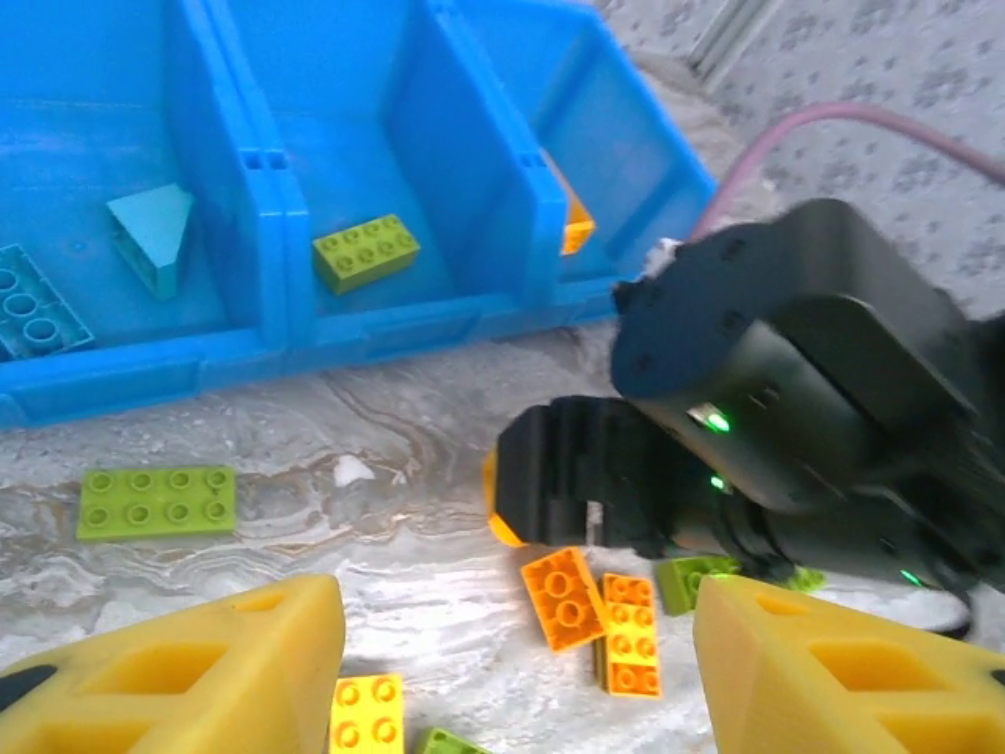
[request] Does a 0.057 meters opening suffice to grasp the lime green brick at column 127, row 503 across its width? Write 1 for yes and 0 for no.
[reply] 1
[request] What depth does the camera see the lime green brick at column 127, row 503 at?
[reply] Around 0.28 meters
